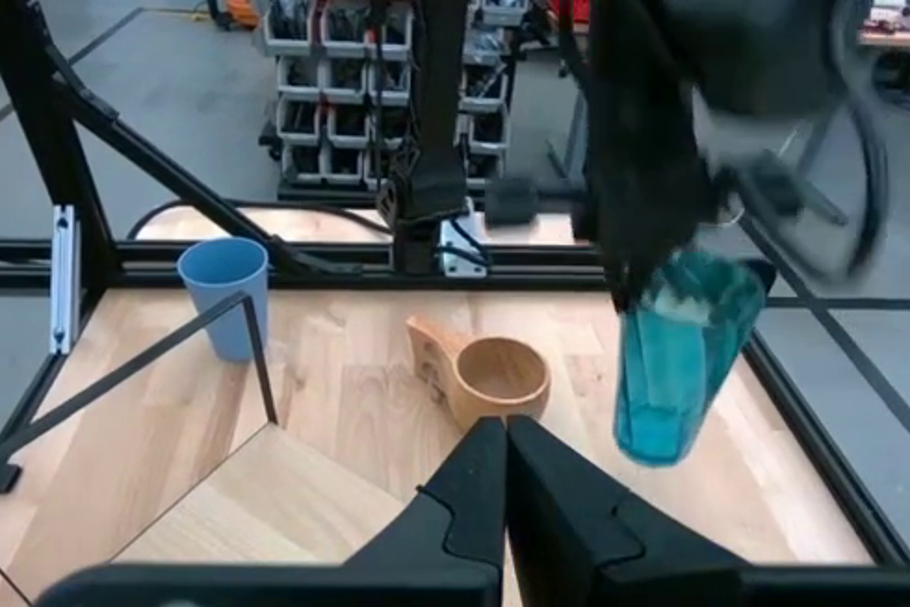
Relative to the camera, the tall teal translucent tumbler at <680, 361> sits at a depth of 42.4 centimetres.
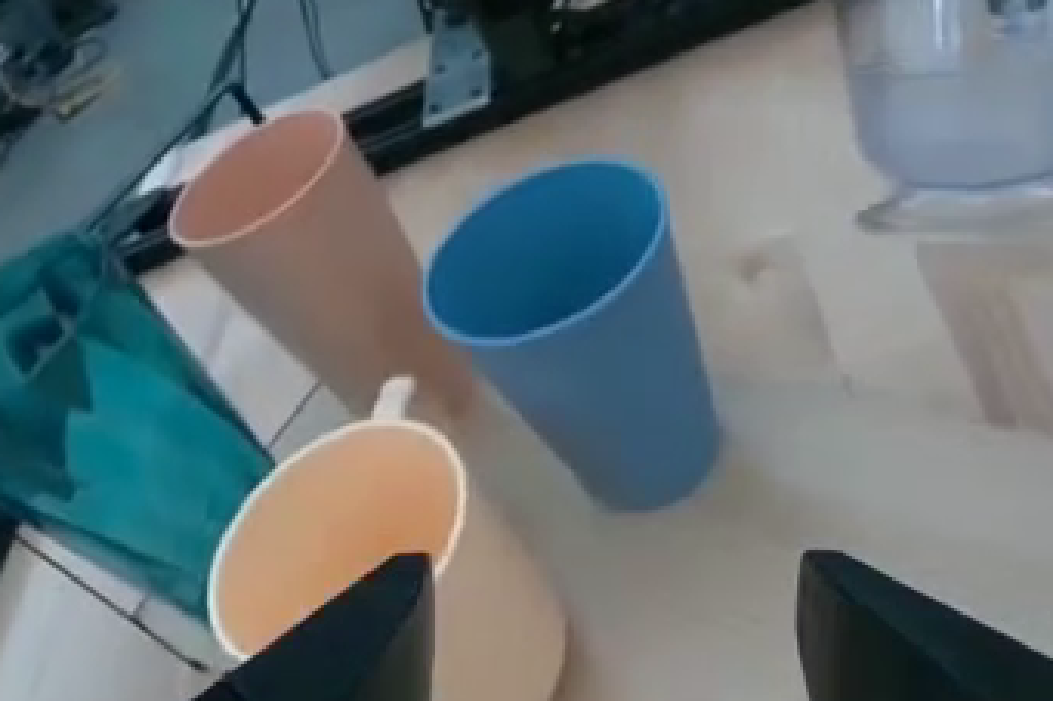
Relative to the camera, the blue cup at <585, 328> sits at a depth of 27.9 centimetres.
